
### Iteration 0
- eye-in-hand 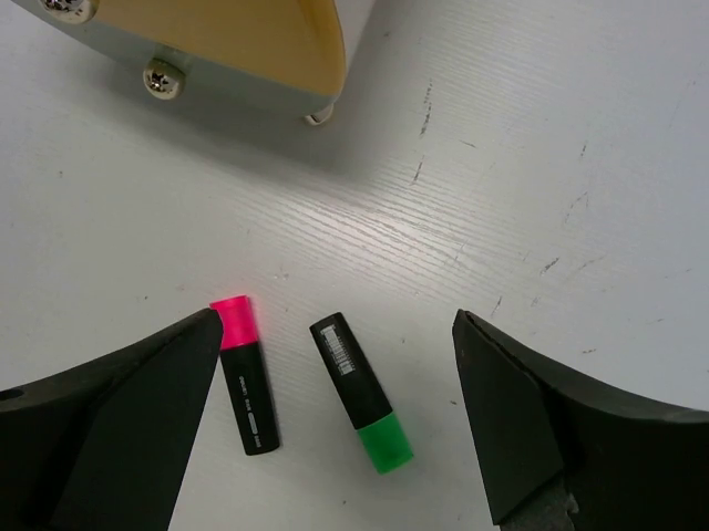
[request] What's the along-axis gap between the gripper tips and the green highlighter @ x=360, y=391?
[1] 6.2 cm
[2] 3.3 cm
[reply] [2] 3.3 cm
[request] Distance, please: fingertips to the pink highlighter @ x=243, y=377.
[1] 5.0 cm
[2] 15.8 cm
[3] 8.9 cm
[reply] [2] 15.8 cm

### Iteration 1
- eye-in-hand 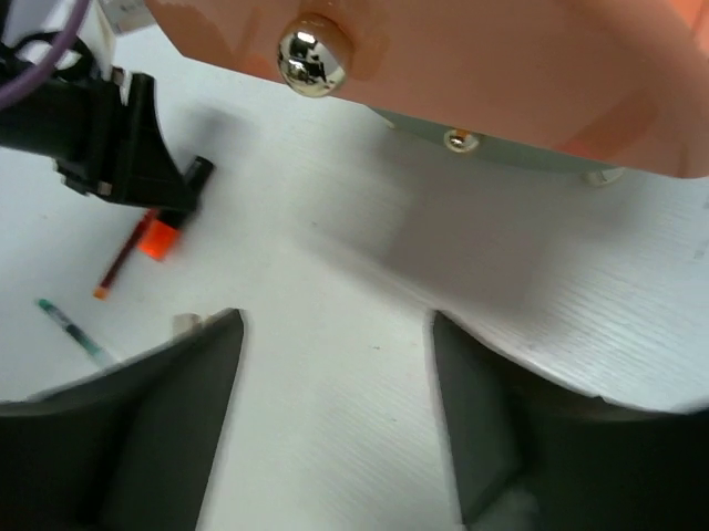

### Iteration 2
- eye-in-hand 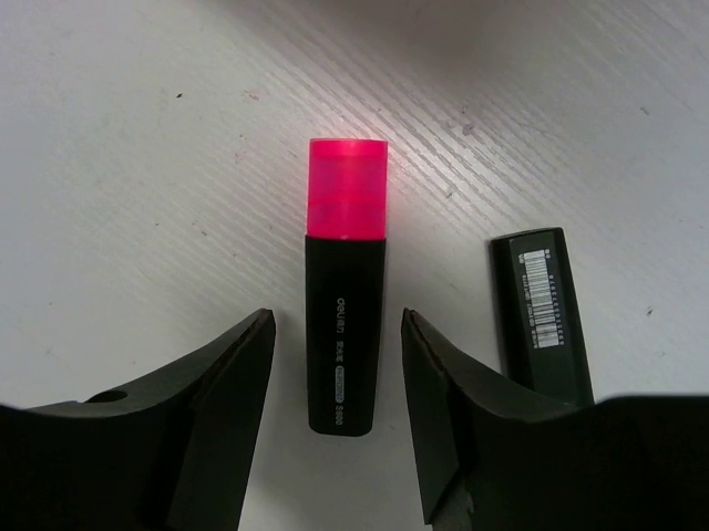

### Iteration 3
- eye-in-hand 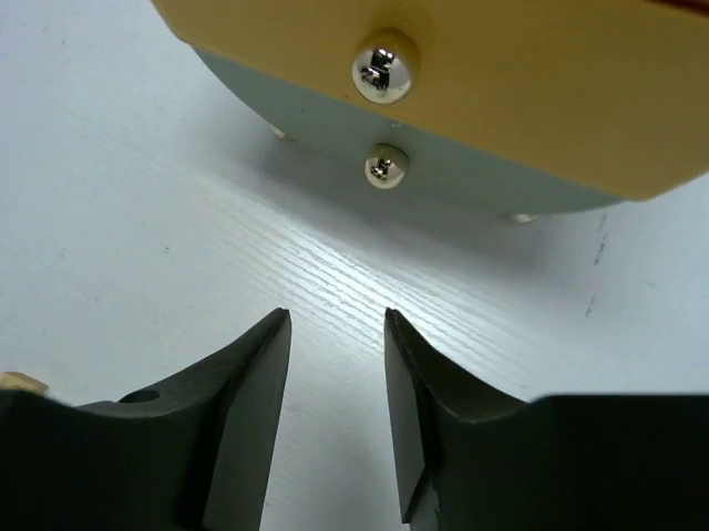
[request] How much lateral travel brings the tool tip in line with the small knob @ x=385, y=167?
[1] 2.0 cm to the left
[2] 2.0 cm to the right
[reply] [2] 2.0 cm to the right
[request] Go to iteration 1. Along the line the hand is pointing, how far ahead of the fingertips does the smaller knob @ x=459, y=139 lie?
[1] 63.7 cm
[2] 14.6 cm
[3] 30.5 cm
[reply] [2] 14.6 cm
